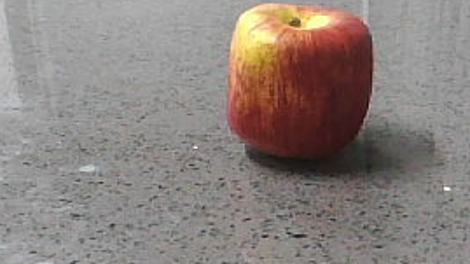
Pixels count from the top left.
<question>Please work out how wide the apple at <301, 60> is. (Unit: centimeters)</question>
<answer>Looks like 6.3 centimeters.</answer>
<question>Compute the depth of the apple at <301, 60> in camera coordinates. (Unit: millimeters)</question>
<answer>The apple at <301, 60> sits about 368 millimeters away.</answer>
